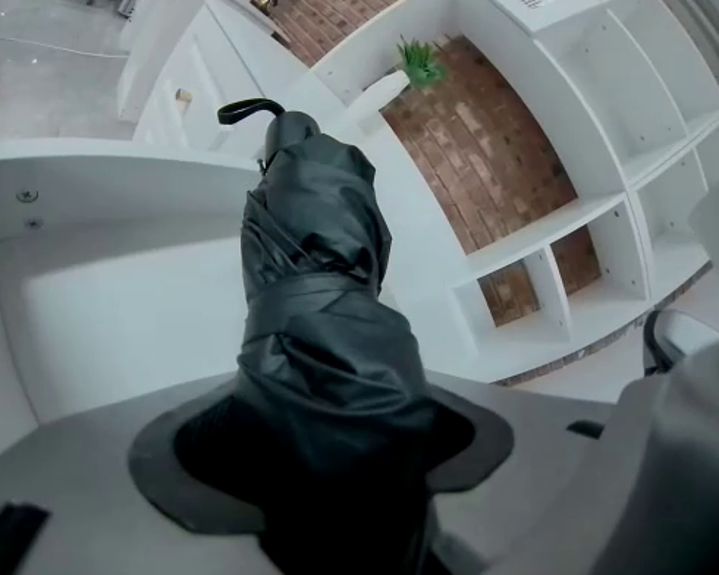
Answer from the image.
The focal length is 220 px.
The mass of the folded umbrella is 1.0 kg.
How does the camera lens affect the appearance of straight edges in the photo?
The wide-angle lens makes many straight edges appear curved.

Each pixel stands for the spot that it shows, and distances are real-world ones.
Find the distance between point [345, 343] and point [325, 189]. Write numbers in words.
Three inches.

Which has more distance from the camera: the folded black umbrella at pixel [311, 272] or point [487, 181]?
Point [487, 181].

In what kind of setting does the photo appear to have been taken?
It appears to have been taken indoors, among white shelving units.

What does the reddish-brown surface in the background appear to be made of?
It appears to be made of bricks or brick-patterned material.

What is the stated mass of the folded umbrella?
1.0 kg

